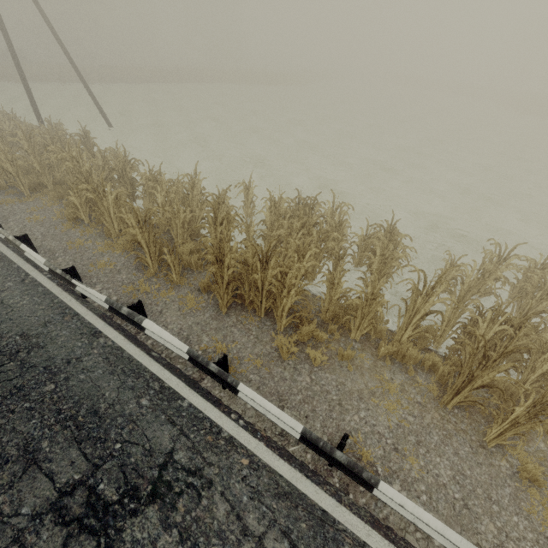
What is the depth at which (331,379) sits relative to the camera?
5.05 meters

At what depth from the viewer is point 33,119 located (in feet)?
70.0

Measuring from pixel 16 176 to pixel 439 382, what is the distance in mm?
13836

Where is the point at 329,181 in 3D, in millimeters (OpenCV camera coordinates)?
(2926, -4876, 14516)

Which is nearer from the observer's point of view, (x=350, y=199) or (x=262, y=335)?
(x=262, y=335)

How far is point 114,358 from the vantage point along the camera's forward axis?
493 cm

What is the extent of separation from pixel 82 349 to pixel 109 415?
5.00 ft

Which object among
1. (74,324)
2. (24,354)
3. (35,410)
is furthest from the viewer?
(74,324)

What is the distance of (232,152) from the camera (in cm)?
1741

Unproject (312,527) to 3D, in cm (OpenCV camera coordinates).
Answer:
(47, 309, 334)

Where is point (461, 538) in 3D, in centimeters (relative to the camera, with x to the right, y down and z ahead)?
(187, 264, 273)

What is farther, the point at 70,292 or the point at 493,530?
the point at 70,292

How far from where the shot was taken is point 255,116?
2638 centimetres

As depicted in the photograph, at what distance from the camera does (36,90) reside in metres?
30.4

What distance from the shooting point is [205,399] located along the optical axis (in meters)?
4.49

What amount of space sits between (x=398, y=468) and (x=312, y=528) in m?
1.55

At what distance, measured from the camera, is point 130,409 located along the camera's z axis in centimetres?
424

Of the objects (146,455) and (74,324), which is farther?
(74,324)

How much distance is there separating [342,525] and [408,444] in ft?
5.27

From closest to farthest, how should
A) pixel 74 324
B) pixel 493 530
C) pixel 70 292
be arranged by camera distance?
pixel 493 530, pixel 74 324, pixel 70 292
